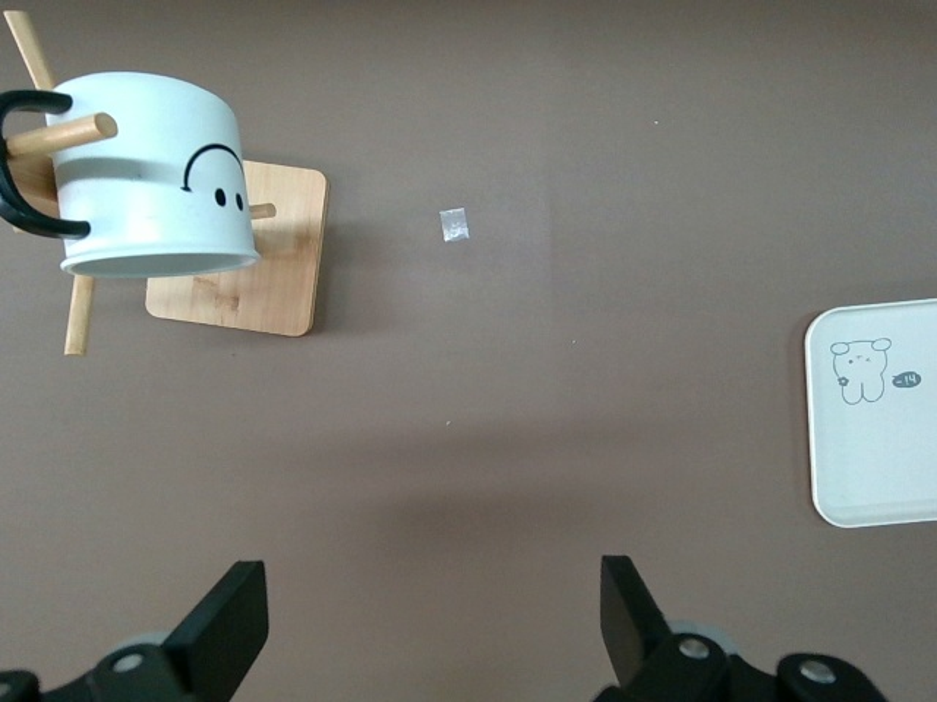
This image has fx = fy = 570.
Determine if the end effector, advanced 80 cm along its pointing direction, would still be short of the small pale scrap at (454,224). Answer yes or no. No
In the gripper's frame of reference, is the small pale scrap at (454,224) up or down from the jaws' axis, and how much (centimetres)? Just 15.6 cm up.
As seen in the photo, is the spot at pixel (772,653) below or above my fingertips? The spot at pixel (772,653) appears below the fingertips in the photo.
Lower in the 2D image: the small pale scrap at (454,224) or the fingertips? In the 2D image, the fingertips appear lower than the small pale scrap at (454,224).
